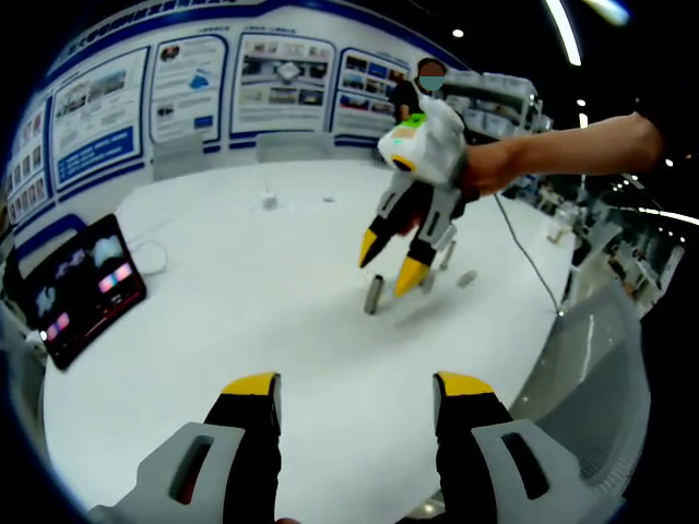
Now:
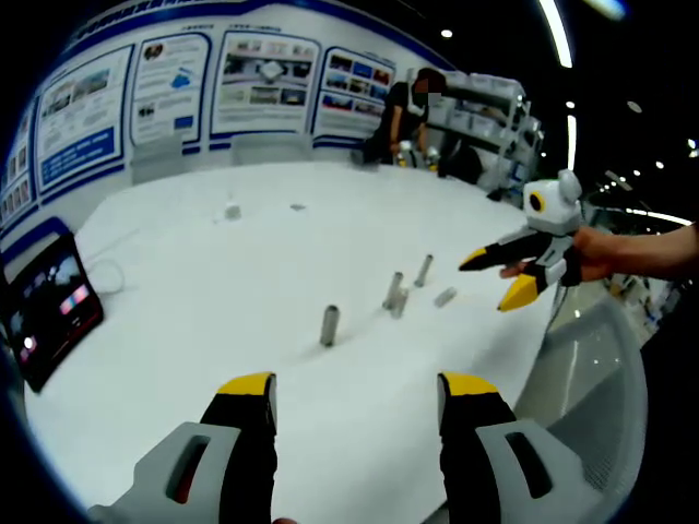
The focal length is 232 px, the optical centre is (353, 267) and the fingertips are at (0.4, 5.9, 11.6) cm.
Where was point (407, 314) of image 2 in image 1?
[433, 294]
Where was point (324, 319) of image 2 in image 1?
[369, 291]
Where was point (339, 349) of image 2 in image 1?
[378, 320]
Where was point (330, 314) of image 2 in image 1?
[376, 286]
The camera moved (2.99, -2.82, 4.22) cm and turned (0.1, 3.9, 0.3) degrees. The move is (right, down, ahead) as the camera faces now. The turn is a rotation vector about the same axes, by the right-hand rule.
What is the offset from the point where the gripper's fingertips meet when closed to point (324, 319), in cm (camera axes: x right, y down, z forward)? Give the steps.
In image 1: (369, 291)
Lens distortion: small
Without the rotation = (369, 291) rotated by (-0.1, -3.9, -0.3) degrees = (353, 291)
Parallax in x = 353 - 324 = 29 px
Pixels from centre = 353 - 353 = 0 px
Depth = (focal length * move right - pixels from centre * move ahead) / parallax = (232 * 2.99 - 0 * 4.22) / 29 = (693.68 - 0) / 29 = 693.68 / 29 = 23.9 cm
Right of the camera = (x - centre x) * depth / focal length = (324 - 353) * 23.9 / 232 = -3.0 cm
Down from the camera = (y - centre y) * depth / focal length = (319 - 267) * 23.9 / 232 = 5.4 cm
Offset = (right, down, depth) - fingertips = (-3.0, 5.4, 23.9) - (0.4, 5.9, 11.6) = (-3.4, -0.5, 12.3) cm
Between the fingers? no
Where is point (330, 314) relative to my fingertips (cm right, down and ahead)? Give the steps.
In image 1: (376, 286)
Lens distortion: small
Without the rotation = (376, 286) rotated by (-0.1, -3.9, -0.3) degrees = (360, 286)
Parallax in x = 360 - 330 = 30 px
Pixels from centre = 360 - 353 = 7 px
Depth = (focal length * move right - pixels from centre * move ahead) / parallax = (232 * 2.99 - 7 * 4.22) / 30 = (693.68 - 29.54) / 30 = 664.14 / 30 = 22.1 cm
Right of the camera = (x - centre x) * depth / focal length = (330 - 353) * 22.1 / 232 = -2.2 cm
Down from the camera = (y - centre y) * depth / focal length = (314 - 267) * 22.1 / 232 = 4.5 cm
Offset = (right, down, depth) - fingertips = (-2.2, 4.5, 22.1) - (0.4, 5.9, 11.6) = (-2.6, -1.4, 10.5) cm
Between the fingers? no
